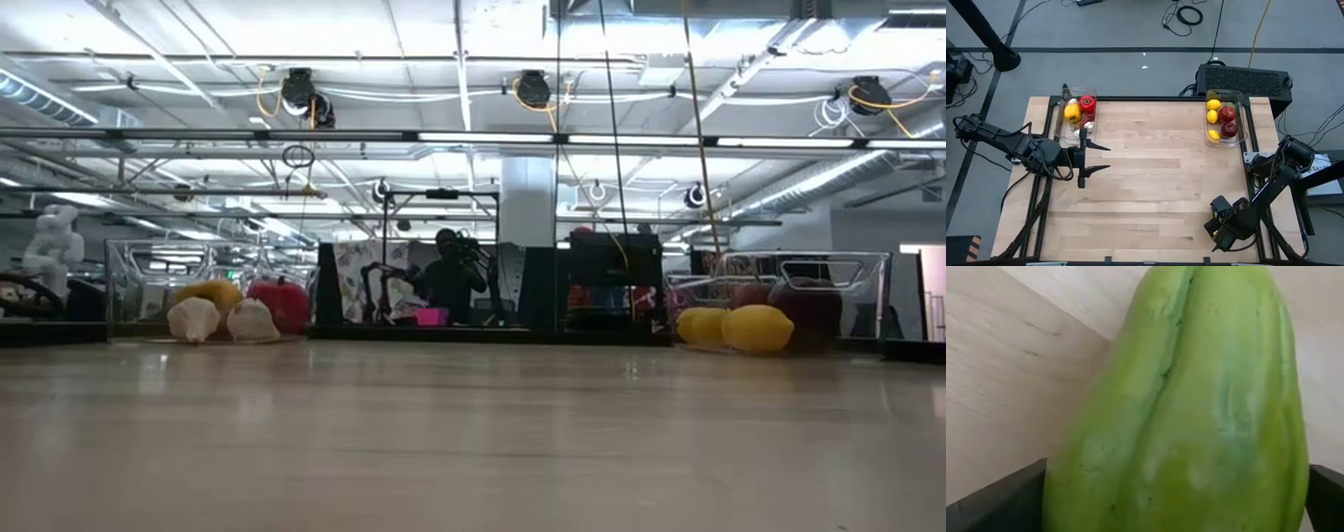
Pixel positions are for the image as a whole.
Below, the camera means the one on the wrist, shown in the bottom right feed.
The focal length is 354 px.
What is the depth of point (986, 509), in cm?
7.0
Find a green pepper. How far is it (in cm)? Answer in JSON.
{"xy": [1176, 423], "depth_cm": 8.0}
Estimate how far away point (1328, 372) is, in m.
0.132
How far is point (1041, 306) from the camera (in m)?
0.117
